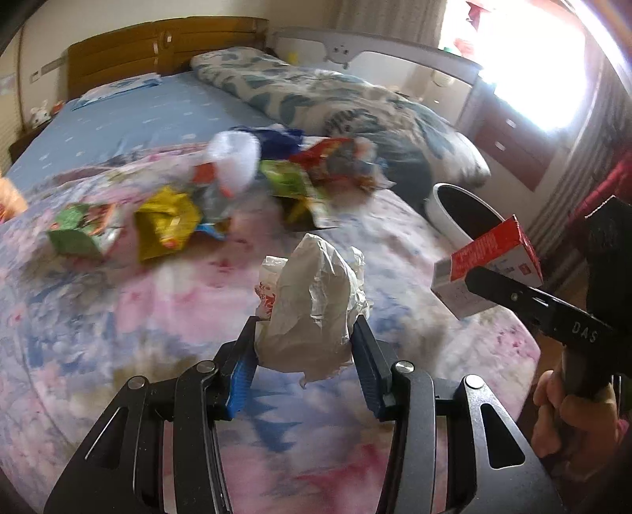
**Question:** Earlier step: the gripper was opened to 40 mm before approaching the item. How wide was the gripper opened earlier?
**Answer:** It was opened to 40 mm.

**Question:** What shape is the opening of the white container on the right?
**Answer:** It is round.

**Question:** I want to know how far the floral bedspread at (119, 336) is from the camera.
**Answer:** Around 5.3in

**Question:** Say the depth of the surface at (142, 254).
**Answer:** Around 6.7in

**Question:** What's the depth to the surface at (341, 86)?
**Answer:** Around 30.6in

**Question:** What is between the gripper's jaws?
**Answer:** A crumpled white paper bag or wrapper.

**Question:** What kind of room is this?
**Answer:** A bedroom.

**Question:** Is the green packet at (288, 182) nearer the camera than the crumpled white paper at (312, 312) is?
**Answer:** No

